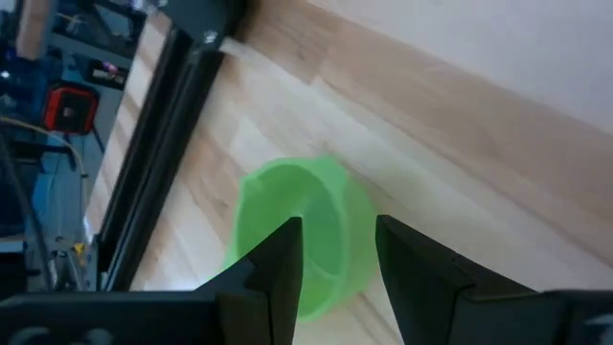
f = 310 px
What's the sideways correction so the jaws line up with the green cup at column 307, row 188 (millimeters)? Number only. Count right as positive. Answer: -11
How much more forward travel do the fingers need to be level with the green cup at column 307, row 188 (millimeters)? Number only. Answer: 65
